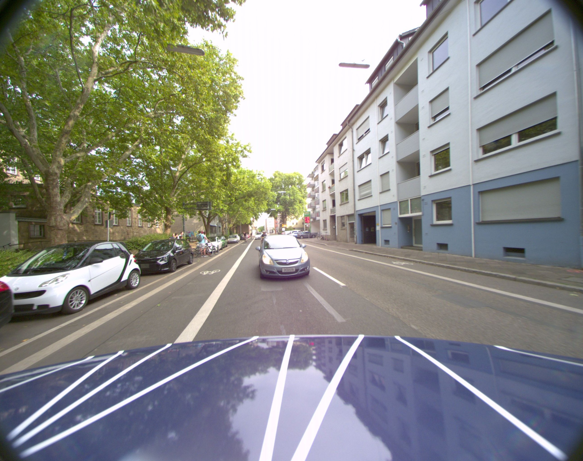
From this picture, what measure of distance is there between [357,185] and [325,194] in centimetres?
996

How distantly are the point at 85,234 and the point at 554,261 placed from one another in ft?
138

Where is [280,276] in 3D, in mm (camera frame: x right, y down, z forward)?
(-374, 1314, 6161)

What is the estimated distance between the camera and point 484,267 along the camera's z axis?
789 centimetres

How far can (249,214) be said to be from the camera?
58.1 meters

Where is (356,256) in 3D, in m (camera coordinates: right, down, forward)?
(4.20, 1.56, 13.45)

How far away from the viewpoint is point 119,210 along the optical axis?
97.9 feet

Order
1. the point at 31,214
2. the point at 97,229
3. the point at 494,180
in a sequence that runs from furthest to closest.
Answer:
the point at 97,229 > the point at 31,214 > the point at 494,180

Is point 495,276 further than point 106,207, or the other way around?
point 106,207

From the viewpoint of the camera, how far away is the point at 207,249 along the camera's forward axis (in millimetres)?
14779

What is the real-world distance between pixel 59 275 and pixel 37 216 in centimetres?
3055

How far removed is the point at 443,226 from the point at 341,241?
1378 cm

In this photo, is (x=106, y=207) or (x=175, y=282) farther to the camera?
(x=106, y=207)

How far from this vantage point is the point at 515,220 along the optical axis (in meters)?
7.84

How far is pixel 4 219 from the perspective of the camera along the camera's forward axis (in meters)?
19.2

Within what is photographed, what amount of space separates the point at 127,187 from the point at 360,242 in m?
21.6

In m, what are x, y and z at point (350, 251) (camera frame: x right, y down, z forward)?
(4.71, 1.50, 16.66)

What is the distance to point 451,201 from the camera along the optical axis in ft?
34.4

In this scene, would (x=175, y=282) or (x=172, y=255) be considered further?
(x=172, y=255)

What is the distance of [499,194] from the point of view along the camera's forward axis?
27.4ft

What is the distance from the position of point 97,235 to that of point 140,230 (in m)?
10.9

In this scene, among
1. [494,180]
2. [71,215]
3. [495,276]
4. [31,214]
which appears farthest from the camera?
[31,214]

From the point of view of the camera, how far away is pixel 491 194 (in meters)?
8.65
